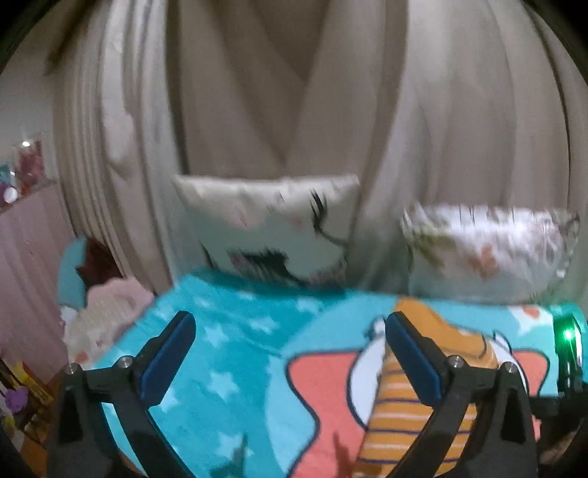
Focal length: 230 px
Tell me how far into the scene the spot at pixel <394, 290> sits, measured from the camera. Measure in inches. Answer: ~19.3 in
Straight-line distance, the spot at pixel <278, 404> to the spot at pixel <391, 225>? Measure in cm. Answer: ~37.6 cm
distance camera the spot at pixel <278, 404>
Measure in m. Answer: ~0.268 m
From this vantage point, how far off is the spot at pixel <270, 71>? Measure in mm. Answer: ~334 mm
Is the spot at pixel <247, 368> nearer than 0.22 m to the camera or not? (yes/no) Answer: No
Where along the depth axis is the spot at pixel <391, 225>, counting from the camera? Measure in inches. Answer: ~16.4 in
